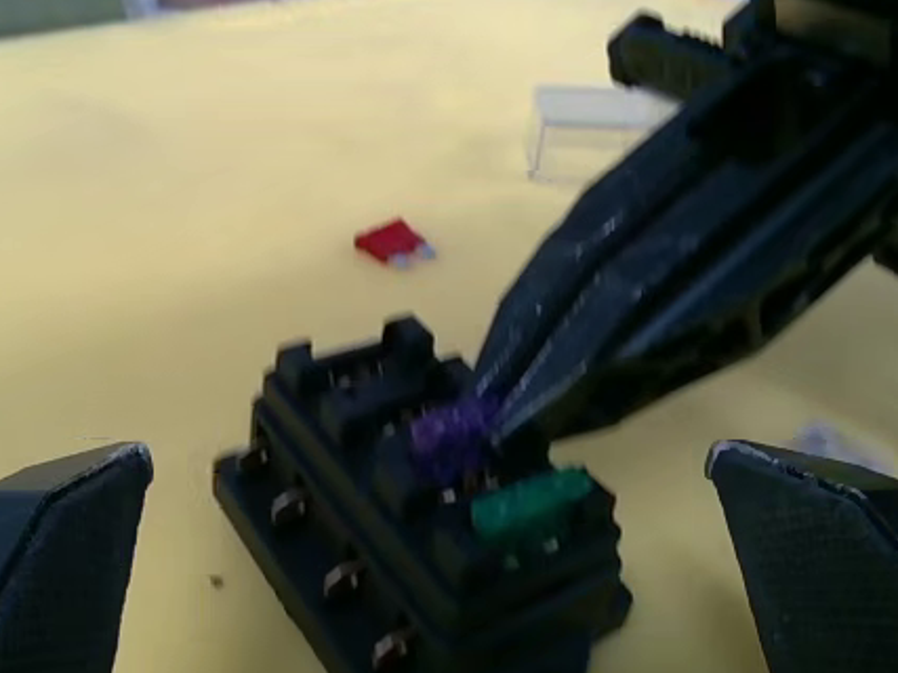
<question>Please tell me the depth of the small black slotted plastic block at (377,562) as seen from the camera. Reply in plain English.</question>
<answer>Maybe 132 millimeters.</answer>
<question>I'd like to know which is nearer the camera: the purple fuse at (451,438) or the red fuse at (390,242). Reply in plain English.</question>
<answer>The purple fuse is closer to the camera.</answer>
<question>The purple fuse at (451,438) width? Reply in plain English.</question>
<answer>About 13 millimeters across.</answer>
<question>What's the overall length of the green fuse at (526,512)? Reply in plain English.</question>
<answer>18 millimeters or so.</answer>
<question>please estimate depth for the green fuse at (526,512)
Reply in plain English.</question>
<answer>118 millimeters or so.</answer>
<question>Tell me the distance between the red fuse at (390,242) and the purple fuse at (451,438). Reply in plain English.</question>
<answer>Just about 132 millimeters.</answer>
